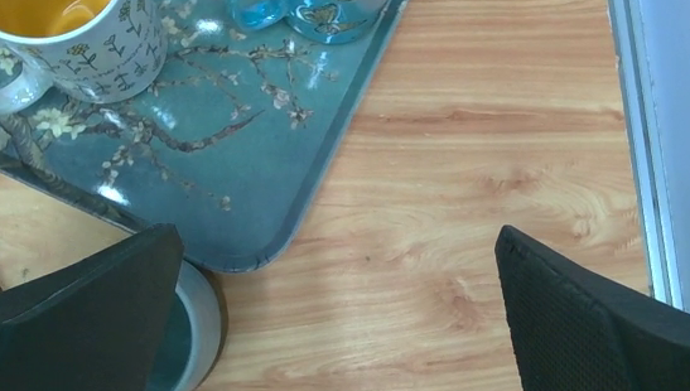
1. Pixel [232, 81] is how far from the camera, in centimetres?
It's about 39.5 centimetres away.
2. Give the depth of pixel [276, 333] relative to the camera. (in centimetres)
Its depth is about 38.5 centimetres.
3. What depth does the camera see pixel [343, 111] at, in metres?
Estimated at 0.396 metres.
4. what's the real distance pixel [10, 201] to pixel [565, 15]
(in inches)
Around 17.6 inches, point to point.
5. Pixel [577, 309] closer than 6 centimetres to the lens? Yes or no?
no
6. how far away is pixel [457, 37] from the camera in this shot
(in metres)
The depth is 0.428 metres.
